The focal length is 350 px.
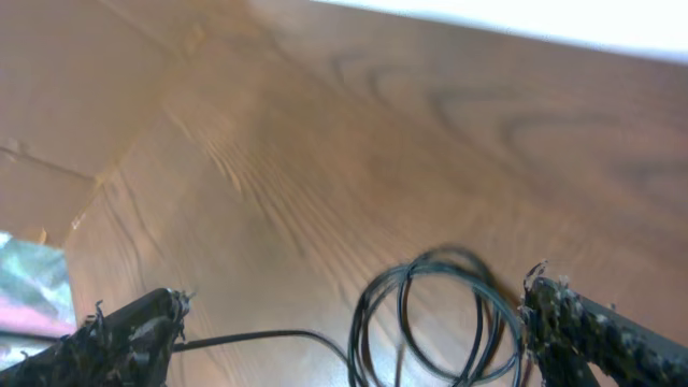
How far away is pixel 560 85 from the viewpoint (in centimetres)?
33.1

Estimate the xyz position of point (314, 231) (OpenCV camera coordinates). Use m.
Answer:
(-0.033, 0.050, 0.441)

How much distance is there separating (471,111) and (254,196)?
0.327m

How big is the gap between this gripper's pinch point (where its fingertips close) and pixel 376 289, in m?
0.282

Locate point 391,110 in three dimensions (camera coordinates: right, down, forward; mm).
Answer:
(64, -103, 438)

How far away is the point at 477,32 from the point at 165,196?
611 millimetres

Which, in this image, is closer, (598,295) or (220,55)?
(598,295)

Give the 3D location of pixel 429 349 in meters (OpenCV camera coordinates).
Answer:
(0.081, 0.144, 0.316)

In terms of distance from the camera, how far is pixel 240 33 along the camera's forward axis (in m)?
0.741

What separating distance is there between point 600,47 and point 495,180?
0.507 feet

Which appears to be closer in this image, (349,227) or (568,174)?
(568,174)

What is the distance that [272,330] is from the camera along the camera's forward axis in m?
0.424

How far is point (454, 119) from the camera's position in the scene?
38.3cm

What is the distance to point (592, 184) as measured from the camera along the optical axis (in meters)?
0.289

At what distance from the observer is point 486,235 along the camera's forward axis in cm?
32.3

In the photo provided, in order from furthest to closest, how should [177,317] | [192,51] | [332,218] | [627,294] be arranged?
[192,51]
[332,218]
[627,294]
[177,317]

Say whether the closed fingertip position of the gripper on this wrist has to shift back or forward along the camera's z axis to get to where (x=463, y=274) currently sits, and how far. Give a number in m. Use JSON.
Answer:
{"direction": "forward", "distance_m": 0.228}

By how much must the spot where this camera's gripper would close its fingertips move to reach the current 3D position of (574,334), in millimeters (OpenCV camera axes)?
(47, -6, -26)

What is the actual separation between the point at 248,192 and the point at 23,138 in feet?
2.021

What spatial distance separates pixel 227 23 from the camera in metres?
0.799

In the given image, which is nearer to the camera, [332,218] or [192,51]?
[332,218]

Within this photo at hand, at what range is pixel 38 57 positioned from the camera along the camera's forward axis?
28.40 inches

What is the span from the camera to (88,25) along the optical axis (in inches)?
29.33

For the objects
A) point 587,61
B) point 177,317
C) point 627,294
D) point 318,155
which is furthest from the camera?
point 318,155

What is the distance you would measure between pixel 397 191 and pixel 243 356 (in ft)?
0.923

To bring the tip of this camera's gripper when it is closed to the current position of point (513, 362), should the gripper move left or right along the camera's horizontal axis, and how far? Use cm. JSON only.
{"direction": "right", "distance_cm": 13.9}

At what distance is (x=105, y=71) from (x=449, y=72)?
0.789 metres
